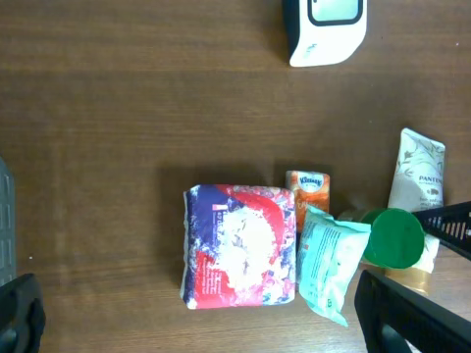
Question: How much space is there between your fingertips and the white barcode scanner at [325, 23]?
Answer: approximately 39.8 cm

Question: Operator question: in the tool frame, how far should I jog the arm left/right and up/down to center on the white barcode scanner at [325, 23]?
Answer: right: 15.1 cm, then up: 7.1 cm

